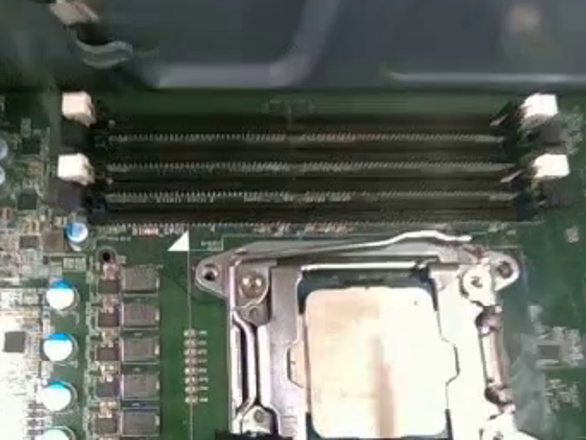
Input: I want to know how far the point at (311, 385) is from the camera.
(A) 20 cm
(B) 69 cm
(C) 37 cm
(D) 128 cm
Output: (A) 20 cm
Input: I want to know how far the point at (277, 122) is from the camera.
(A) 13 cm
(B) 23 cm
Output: (B) 23 cm
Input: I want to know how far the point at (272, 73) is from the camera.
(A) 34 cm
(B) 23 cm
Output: (B) 23 cm
